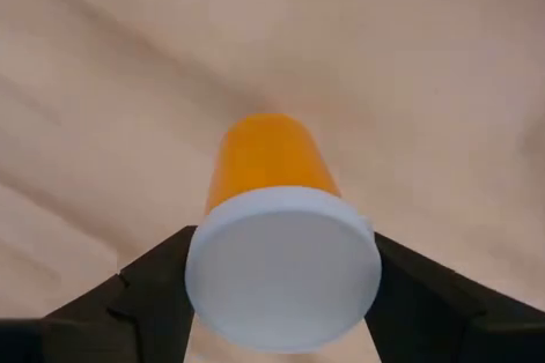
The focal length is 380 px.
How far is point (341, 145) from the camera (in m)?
0.211
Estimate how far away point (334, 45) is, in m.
0.196
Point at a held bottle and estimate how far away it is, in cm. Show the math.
Position in the image: (275, 243)
Endpoints: (205, 212), (381, 267)
Size in pixels = sqrt((381 - 205)^2 + (267 - 212)^2) = 184 px
Actual size ≈ 4.2 cm
Depth = focal length * actual size / size in pixels = 380 * 4.2 / 184 = 8.7 cm
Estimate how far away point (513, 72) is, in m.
0.185
